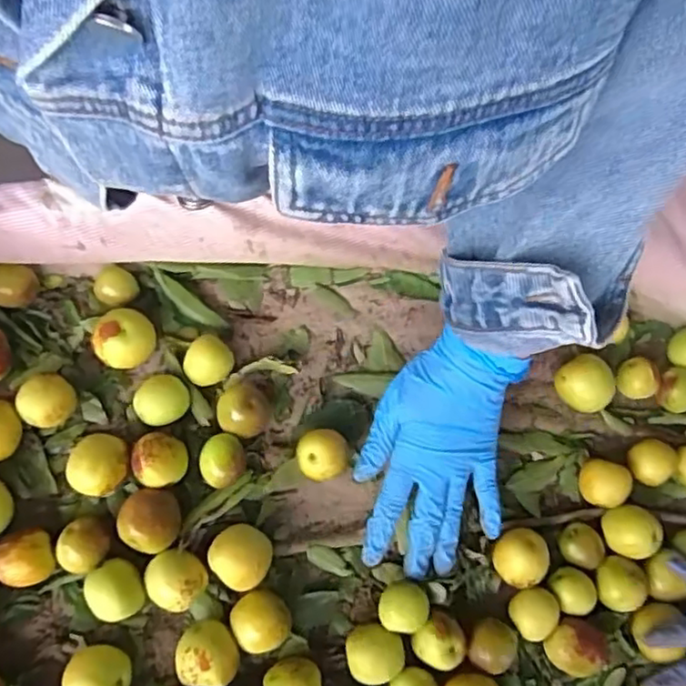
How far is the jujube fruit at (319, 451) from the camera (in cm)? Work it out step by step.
Opposite edges: (295, 454), (350, 454)
Actual size ~ 3.8 cm
Size in the image = 350 - 295 = 55 px
Focal length ~ 650 px
Distance from the camera = focal length * actual size / size in the image = 650 * 3.8 / 55 = 44.9 cm
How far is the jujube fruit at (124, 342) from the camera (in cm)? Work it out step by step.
Opposite edges: (91, 338), (157, 338)
Actual size ~ 4.5 cm
Size in the image = 157 - 91 = 66 px
Distance from the camera = focal length * actual size / size in the image = 650 * 4.5 / 66 = 44.3 cm
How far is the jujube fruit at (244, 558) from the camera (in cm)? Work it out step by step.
Opposite edges: (240, 523), (240, 592)
Actual size ~ 4.6 cm
Size in the image = 592 - 523 = 69 px
Distance from the camera = focal length * actual size / size in the image = 650 * 4.6 / 69 = 43.3 cm
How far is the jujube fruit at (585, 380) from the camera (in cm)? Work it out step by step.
Opposite edges: (554, 383), (616, 383)
Actual size ~ 4.7 cm
Size in the image = 616 - 554 = 62 px
Distance from the camera = focal length * actual size / size in the image = 650 * 4.7 / 62 = 49.3 cm
